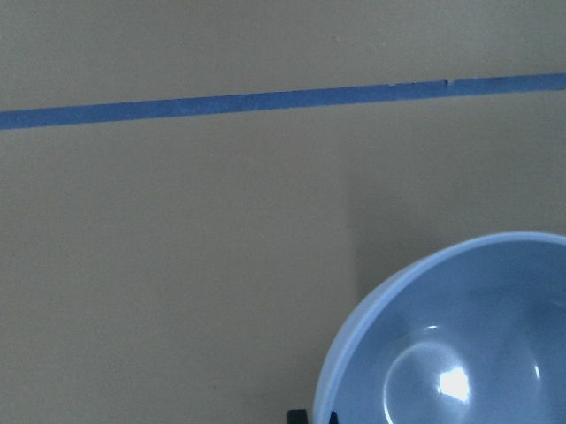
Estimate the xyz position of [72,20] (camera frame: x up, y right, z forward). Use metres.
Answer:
(0.102, -0.111, 0.217)

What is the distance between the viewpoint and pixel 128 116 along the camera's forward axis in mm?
213

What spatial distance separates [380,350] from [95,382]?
0.456 feet

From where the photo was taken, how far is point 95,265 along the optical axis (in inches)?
8.10

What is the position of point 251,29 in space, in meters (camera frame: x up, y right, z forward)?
(0.099, -0.017, 0.220)

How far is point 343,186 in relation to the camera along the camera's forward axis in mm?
214

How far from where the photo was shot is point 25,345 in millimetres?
201

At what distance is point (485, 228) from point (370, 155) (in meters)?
0.071

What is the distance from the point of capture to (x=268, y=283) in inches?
8.19

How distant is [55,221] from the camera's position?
20.7cm

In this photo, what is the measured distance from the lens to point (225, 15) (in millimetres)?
220

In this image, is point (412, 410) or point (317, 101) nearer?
point (412, 410)

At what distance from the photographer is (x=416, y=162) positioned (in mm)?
216

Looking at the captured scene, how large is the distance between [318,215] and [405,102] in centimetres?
7.7

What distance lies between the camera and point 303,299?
208 millimetres

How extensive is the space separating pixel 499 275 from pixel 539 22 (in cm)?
14.7

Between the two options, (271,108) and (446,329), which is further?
(271,108)

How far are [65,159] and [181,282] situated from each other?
8.7cm

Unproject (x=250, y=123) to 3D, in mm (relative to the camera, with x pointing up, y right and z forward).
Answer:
(48, -17, 215)

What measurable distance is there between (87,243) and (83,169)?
0.038m

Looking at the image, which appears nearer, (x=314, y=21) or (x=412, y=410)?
(x=412, y=410)
